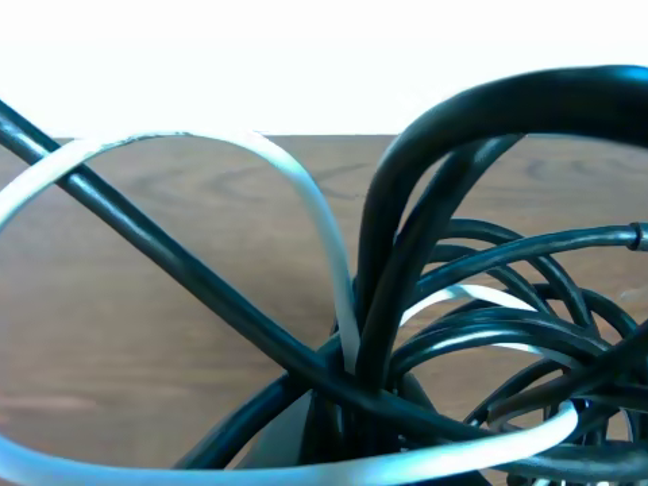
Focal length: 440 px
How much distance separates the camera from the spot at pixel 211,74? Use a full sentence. The camera is separated from the spot at pixel 211,74 by 53.3 centimetres.
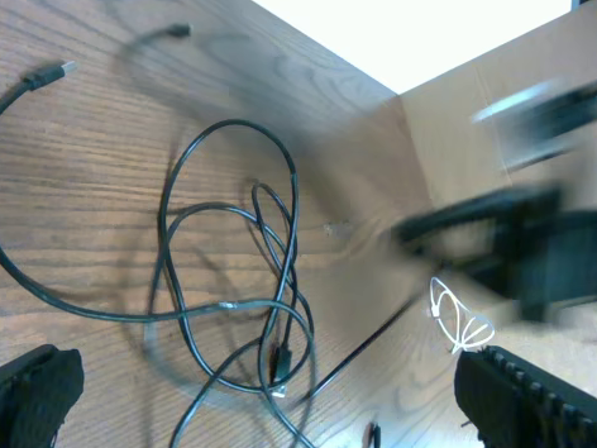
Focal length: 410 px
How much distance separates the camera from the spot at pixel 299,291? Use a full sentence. The camera is separated from the spot at pixel 299,291 by 43.0 centimetres.
